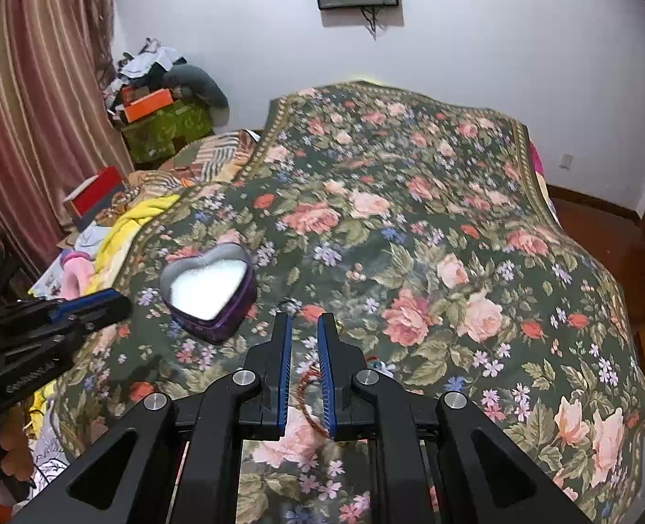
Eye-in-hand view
[request] If I'm looking through this camera, how far away is the tin at pixel (209, 291)?
[reply] ~260 mm
[request] Checking: how far is point (148, 55) from my camera right now?
[reply] ~1092 mm
[request] What is the depth value of point (218, 276)?
[reply] ~273 mm
[request] Quick one: point (423, 205) nearer the lens than point (338, 264)? Return a boolean.
[reply] false
[request] need distance point (148, 55) to the tin at pixel (209, 291)
[reply] ~1726 mm
